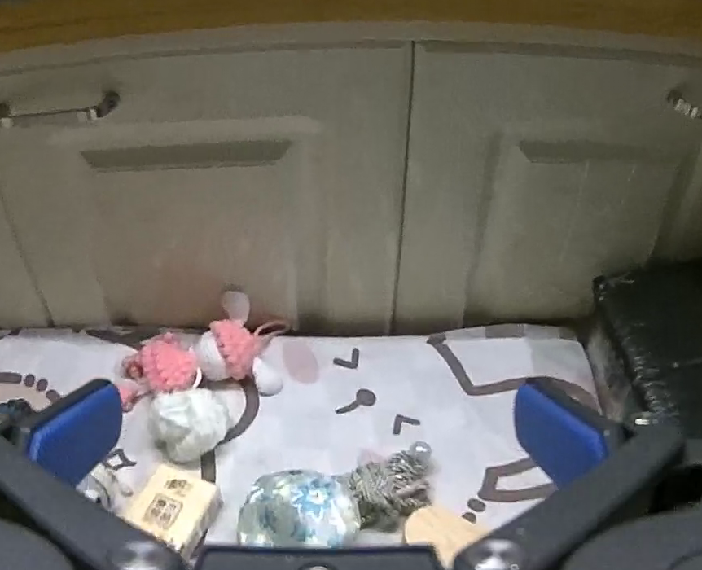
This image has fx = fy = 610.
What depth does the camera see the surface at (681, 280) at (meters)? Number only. 0.52
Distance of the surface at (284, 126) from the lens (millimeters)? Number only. 434
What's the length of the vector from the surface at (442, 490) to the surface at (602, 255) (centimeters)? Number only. 26
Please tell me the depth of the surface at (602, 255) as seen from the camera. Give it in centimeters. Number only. 54
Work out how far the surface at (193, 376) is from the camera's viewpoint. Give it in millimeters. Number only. 511
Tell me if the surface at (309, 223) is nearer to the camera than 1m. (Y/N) Y
